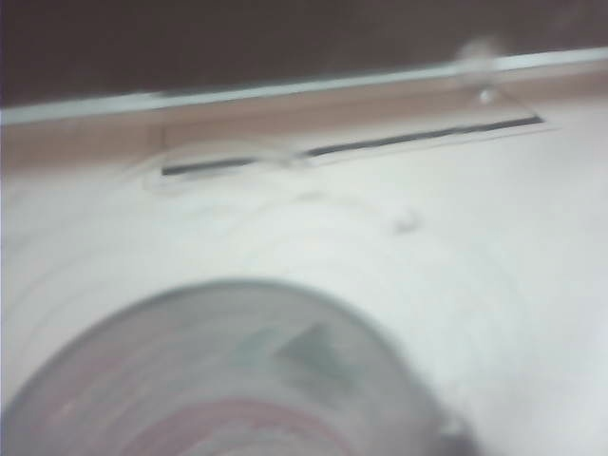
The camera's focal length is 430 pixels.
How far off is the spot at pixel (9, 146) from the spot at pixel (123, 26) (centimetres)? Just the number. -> 16.2
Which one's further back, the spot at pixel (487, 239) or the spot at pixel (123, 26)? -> spot at pixel (123, 26)
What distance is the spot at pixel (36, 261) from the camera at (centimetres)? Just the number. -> 28.5
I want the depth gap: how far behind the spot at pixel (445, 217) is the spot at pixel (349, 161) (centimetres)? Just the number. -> 6.7
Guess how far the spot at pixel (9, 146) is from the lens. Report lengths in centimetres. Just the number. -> 41.4
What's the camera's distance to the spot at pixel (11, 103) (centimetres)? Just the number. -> 40.6
